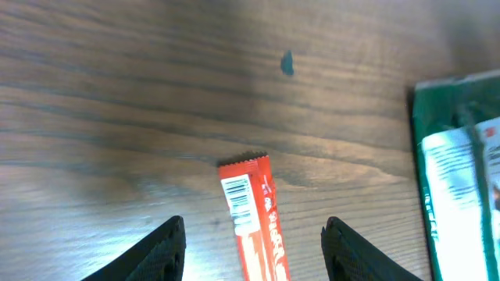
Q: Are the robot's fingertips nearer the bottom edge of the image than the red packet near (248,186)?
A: Yes.
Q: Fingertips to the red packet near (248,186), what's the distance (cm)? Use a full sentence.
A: Measured at the fingertips, my distance to the red packet near (248,186) is 5.9 cm.
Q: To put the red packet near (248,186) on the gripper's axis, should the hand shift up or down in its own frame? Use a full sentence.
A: In the end effector's frame, the vertical direction toward the red packet near (248,186) is down.
